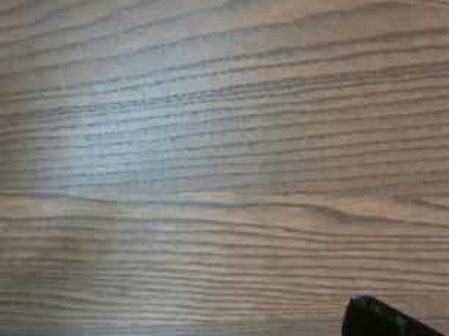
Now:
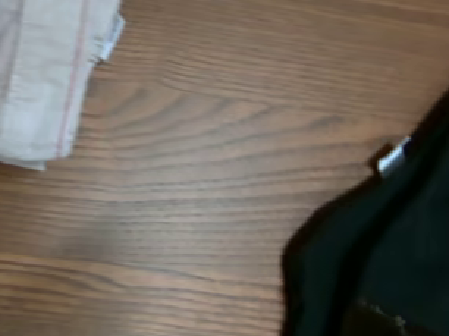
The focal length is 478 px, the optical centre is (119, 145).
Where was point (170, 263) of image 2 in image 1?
[62, 186]
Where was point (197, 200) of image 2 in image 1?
[91, 106]
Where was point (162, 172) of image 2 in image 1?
[43, 74]
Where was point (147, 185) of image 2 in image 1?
[25, 92]
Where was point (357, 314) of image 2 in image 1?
on the gripper
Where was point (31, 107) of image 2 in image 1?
out of view
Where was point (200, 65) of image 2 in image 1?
out of view
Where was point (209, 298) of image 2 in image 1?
[112, 224]
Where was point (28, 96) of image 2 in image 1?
out of view
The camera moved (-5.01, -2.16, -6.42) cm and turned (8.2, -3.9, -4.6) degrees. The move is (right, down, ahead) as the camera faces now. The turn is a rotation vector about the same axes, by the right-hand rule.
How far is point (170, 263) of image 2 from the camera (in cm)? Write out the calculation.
Match in image 1: (62, 186)
Lens distortion: small
Corrected for the turn = (62, 186) rotated by (-8.2, 3.9, 4.6) degrees = (88, 252)
Parallax in x = 88 - 170 = -82 px
Pixels from centre = 88 - 119 = -31 px
Depth = (focal length * move right - pixels from centre * move ahead) / parallax = (478 * (-5.01) - (-31) * (-6.42)) / (-82) = (-2394.78 - 199.02) / (-82) = -2593.8 / (-82) = 31.6 cm
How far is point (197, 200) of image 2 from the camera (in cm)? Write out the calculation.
Match in image 1: (91, 106)
Lens distortion: small
Corrected for the turn = (91, 106) rotated by (-8.2, 3.9, 4.6) degrees = (124, 174)
Parallax in x = 124 - 197 = -73 px
Pixels from centre = 124 - 119 = 5 px
Depth = (focal length * move right - pixels from centre * move ahead) / parallax = (478 * (-5.01) - 5 * (-6.42)) / (-73) = (-2394.78 - (-32.1)) / (-73) = -2362.68 / (-73) = 32.4 cm
